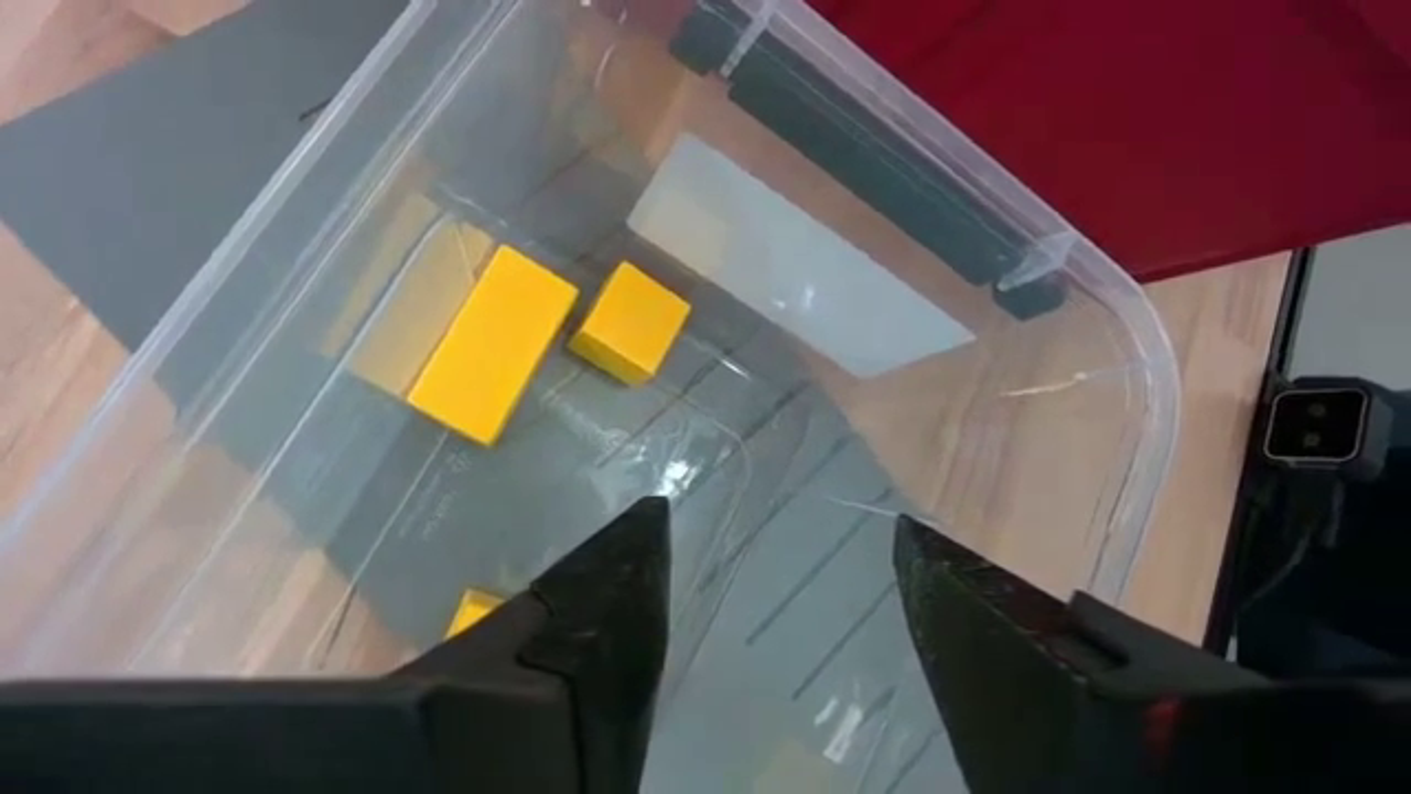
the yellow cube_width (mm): 31
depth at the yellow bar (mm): 232
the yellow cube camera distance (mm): 251
